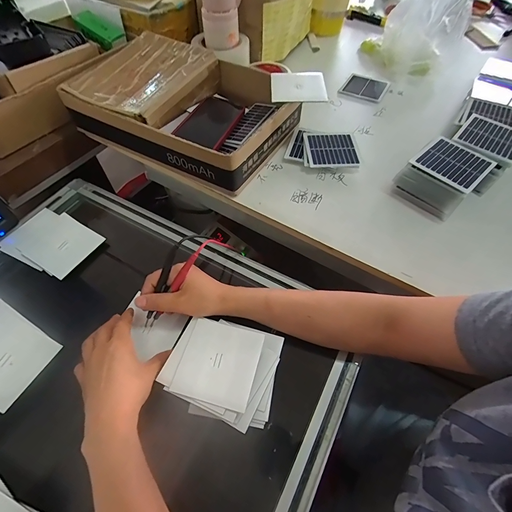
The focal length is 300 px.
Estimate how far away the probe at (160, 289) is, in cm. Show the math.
Opposite edges: (177, 242), (146, 327)
Actual size ≈ 11.7 cm
Size in pixels = sqrt((177 - 146)^2 + (327 - 242)^2) = 90 px
Depth = focal length * actual size / size in pixels = 300 * 11.7 / 90 = 39.0 cm
